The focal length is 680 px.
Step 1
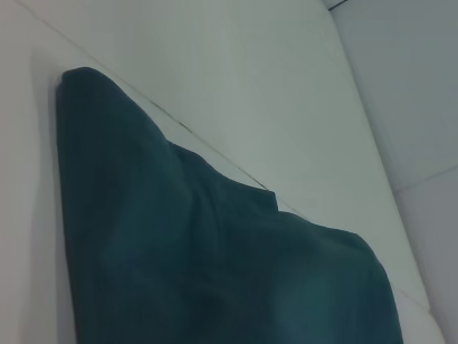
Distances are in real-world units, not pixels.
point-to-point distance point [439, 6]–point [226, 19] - 0.549 m
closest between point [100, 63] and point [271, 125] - point [100, 63]
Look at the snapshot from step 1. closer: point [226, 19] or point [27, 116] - point [27, 116]
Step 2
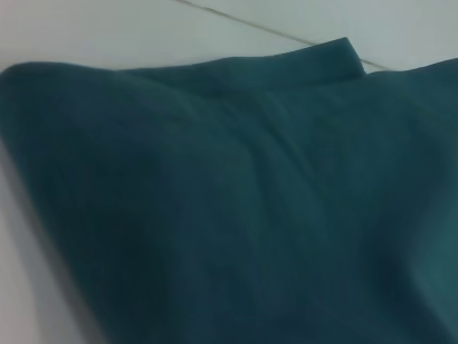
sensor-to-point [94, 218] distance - 0.226 m
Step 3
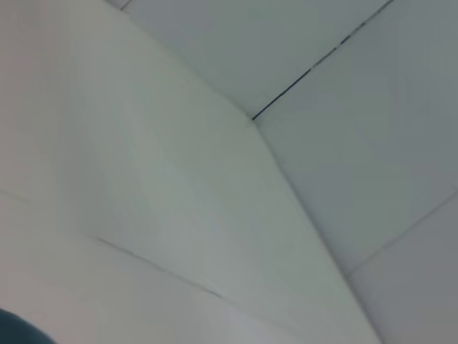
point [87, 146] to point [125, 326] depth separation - 0.148 m
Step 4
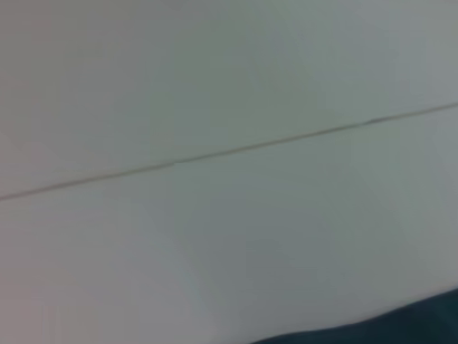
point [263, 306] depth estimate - 0.264 m
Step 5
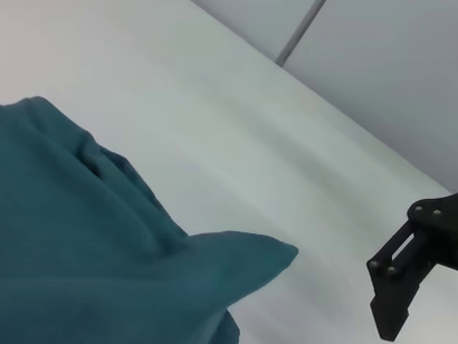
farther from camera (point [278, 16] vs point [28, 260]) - point [278, 16]
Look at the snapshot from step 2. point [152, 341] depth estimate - 0.216 m
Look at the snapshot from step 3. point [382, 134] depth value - 1.142 m
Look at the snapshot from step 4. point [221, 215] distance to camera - 0.301 m
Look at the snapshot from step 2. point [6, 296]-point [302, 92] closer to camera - point [6, 296]
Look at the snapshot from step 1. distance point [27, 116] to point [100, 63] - 0.094 m
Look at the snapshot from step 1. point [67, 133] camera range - 0.350 m
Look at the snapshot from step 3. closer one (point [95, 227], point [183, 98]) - point [95, 227]
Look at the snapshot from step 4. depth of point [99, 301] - 0.257 m
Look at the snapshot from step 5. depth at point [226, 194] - 0.487 m
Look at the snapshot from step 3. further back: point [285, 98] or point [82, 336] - point [285, 98]
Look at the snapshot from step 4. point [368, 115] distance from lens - 0.379 m
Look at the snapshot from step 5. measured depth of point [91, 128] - 0.457 m
